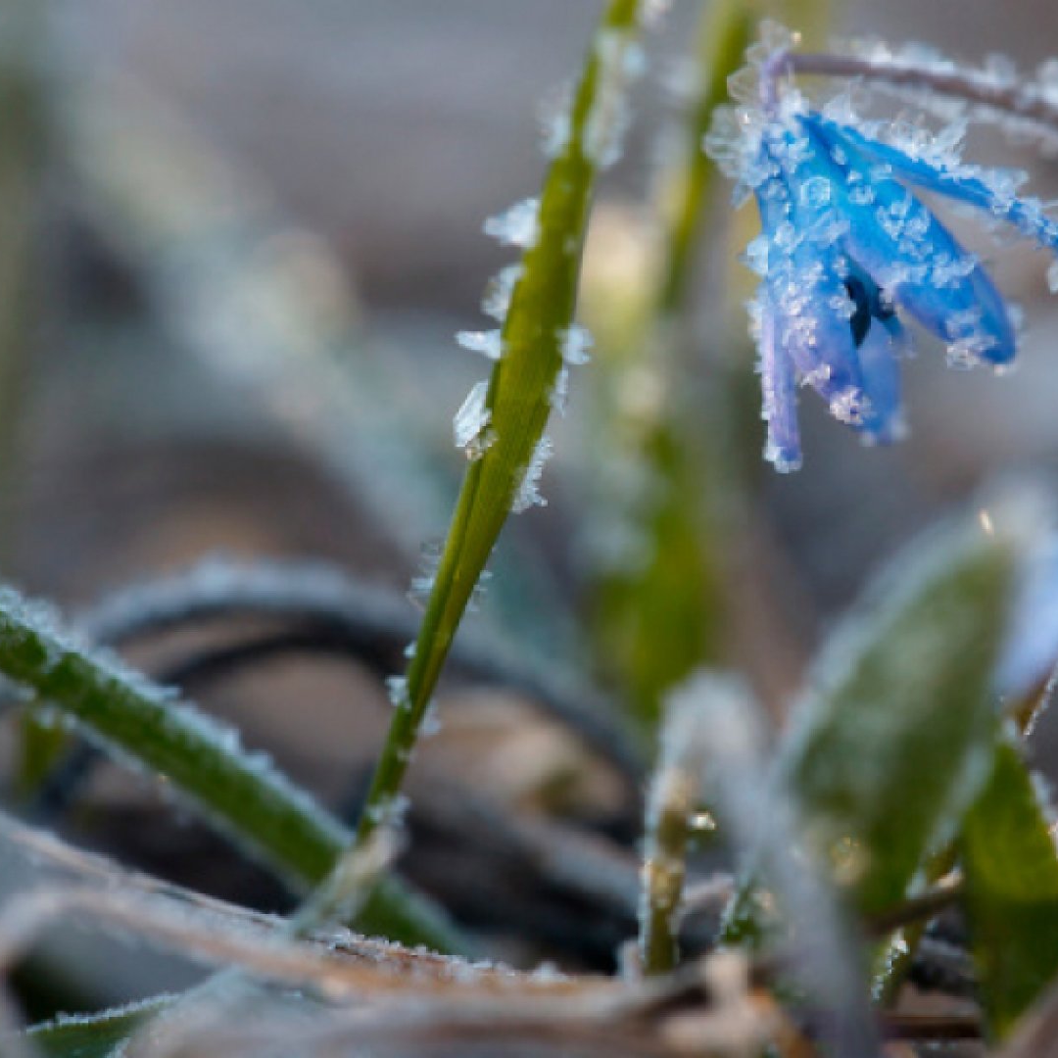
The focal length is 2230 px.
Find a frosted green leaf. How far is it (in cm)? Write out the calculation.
Location: (1016, 893)
Opposite edges: (1004, 738), (1008, 1031)
Apparent size = √((1008 − 1004)² + (1031 − 738)²) = 293 px
True size ≈ 1.4 cm
Distance = focal length × true size ÷ apparent size = 2230 × 1.4 ÷ 293 = 10.7 cm
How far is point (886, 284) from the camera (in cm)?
11.6
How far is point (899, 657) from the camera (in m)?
0.099
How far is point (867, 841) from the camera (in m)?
0.104
